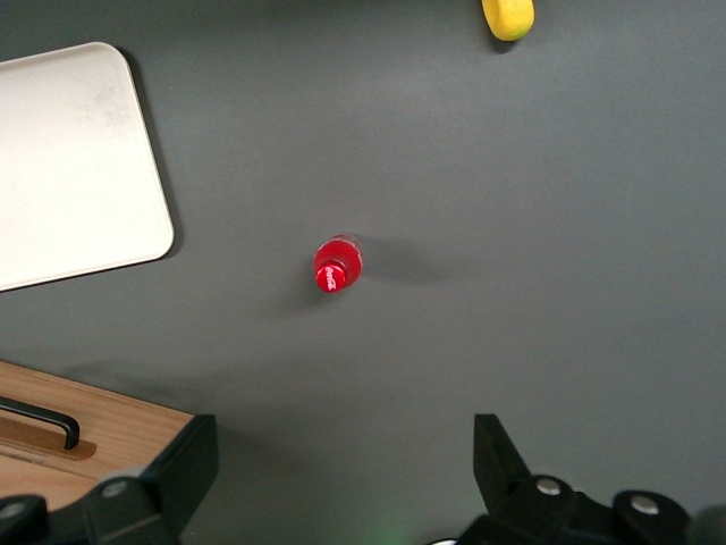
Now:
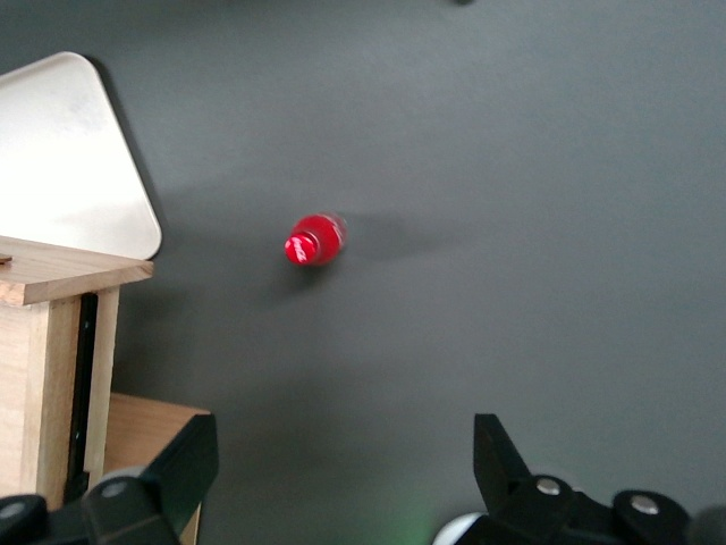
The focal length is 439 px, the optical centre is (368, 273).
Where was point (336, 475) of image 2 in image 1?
[321, 491]
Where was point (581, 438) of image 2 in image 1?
[560, 474]
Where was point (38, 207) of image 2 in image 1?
[46, 193]
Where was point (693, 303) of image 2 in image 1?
[676, 357]
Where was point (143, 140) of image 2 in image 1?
[167, 139]
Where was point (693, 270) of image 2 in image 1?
[679, 326]
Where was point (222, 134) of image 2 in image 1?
[249, 144]
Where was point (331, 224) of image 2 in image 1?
[355, 250]
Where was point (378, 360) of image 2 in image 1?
[376, 382]
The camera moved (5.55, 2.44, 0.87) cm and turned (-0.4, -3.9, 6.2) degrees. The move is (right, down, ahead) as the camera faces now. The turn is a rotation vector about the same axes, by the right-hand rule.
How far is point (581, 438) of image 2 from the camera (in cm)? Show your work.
Match in image 1: (560, 474)
Lens distortion: small
Without the rotation = (560, 474) rotated by (0.4, 3.9, -6.2) degrees = (617, 453)
Parallax in x = 617 - 581 = 36 px
Pixels from centre = 617 - 368 = 249 px
Depth = (focal length · move right - pixels from centre · move ahead) / parallax = (439 · 5.55 - 249 · 0.87) / 36 = (2436.45 - 216.63) / 36 = 2219.82 / 36 = 61.7 cm
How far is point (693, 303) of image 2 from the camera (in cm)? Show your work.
Match in image 1: (676, 357)
Lens distortion: small
Without the rotation = (676, 357) rotated by (0.4, 3.9, -6.2) degrees = (730, 321)
Parallax in x = 730 - 693 = 37 px
Pixels from centre = 730 - 368 = 362 px
Depth = (focal length · move right - pixels from centre · move ahead) / parallax = (439 · 5.55 - 362 · 0.87) / 37 = (2436.45 - 314.94) / 37 = 2121.51 / 37 = 57.3 cm
